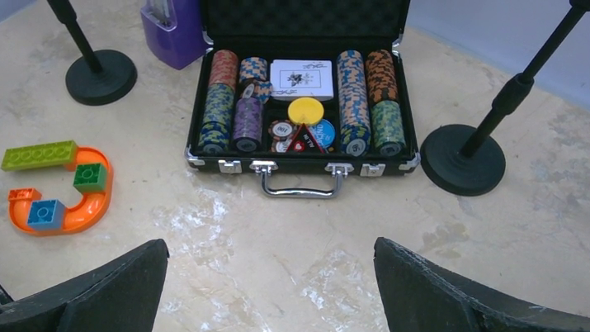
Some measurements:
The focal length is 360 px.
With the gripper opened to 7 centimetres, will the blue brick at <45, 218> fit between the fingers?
yes
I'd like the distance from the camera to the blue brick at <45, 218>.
43 centimetres
